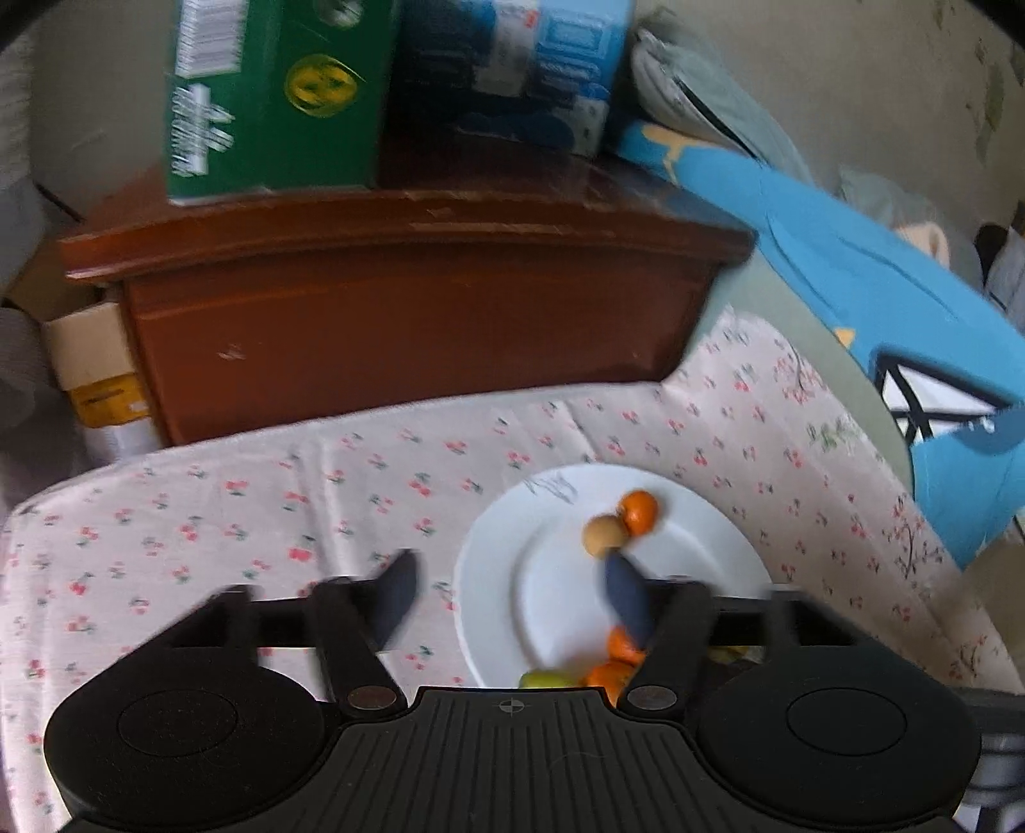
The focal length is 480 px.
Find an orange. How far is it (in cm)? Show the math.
Pixel: (639, 507)
Edges: (630, 493), (650, 531)
Apparent size = √((650 − 630)² + (531 − 493)²) = 43 px
True size ≈ 2.7 cm
Depth = focal length × true size ÷ apparent size = 480 × 2.7 ÷ 43 = 30.1 cm
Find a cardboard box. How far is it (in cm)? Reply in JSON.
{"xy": [275, 97], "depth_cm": 16.0}
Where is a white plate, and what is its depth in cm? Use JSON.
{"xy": [532, 605], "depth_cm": 25.0}
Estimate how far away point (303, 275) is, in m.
0.241
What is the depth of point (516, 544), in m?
0.273
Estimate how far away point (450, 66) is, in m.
0.371
